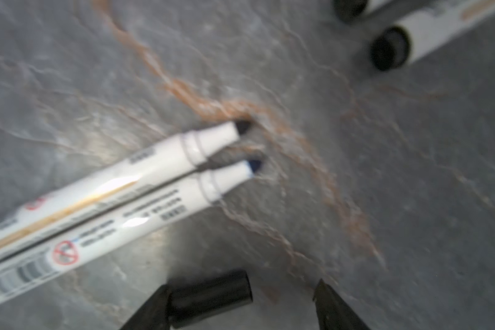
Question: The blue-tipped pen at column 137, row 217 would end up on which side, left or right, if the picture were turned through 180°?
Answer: Right

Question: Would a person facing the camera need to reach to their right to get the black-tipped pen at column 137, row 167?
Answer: Yes

